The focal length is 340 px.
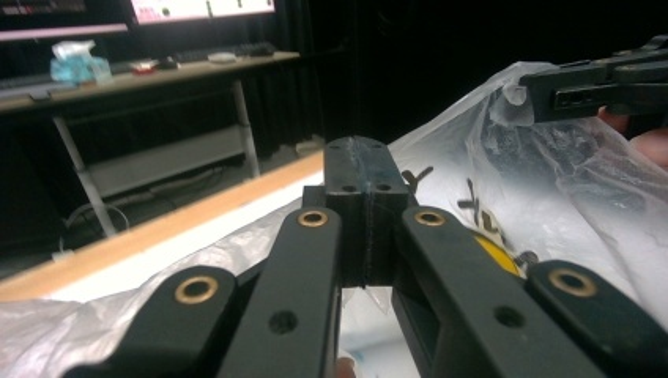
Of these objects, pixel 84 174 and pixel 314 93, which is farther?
pixel 314 93

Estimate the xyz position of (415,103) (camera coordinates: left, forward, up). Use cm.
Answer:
(-33.7, 142.8, 36.1)

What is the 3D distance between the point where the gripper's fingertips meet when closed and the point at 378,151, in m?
0.01

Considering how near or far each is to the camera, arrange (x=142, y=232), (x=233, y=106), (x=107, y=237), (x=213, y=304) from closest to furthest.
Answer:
1. (x=213, y=304)
2. (x=142, y=232)
3. (x=107, y=237)
4. (x=233, y=106)

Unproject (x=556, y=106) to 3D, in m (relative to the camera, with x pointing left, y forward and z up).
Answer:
(-0.108, 0.165, 0.040)

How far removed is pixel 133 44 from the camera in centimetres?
139.2

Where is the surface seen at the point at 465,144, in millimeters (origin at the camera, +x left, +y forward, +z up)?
(-68, 176, 23)

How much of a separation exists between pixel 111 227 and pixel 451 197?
1654mm

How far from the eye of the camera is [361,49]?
4.741 feet

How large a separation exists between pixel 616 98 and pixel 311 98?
6.423 feet

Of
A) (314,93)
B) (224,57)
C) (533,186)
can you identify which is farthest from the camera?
(314,93)

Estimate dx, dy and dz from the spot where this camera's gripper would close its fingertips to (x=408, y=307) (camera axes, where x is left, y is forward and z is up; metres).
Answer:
(-0.013, -0.027, -0.033)

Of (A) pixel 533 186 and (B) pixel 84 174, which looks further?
(B) pixel 84 174

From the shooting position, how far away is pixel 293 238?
7.1cm

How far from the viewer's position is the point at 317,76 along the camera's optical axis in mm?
1949

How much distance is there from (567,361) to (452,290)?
0.02m

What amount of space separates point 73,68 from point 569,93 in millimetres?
1330

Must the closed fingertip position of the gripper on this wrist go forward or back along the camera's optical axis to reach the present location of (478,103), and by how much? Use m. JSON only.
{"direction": "forward", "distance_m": 0.063}

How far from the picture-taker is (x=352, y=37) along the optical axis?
1441mm

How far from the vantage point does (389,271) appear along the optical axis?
0.09 meters

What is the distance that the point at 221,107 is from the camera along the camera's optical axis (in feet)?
5.60

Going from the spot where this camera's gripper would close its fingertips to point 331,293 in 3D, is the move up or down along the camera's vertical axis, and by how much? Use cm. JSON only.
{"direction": "down", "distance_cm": 2.2}

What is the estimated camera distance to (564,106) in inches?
6.49

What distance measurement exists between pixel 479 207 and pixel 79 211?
173.9 centimetres

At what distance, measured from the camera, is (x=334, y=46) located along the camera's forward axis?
5.607 feet

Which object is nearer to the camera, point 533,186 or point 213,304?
point 213,304

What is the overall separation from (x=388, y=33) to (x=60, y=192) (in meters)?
1.52
